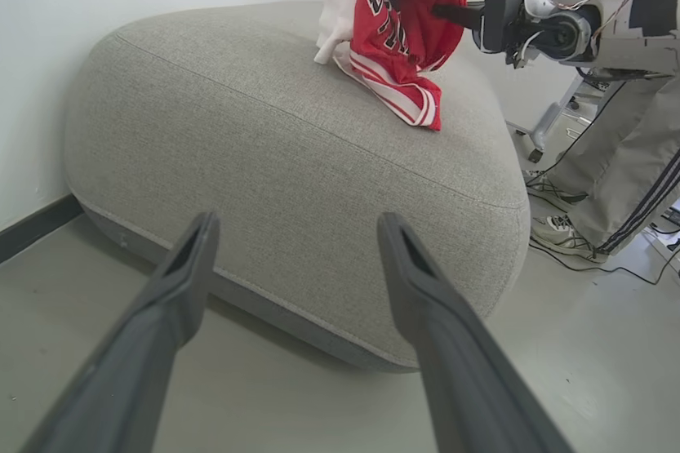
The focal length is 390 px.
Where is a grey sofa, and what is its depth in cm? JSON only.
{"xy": [281, 136], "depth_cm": 40.8}
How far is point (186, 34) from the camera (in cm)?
45.8
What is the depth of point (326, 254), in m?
0.435
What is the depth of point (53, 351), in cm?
45.8
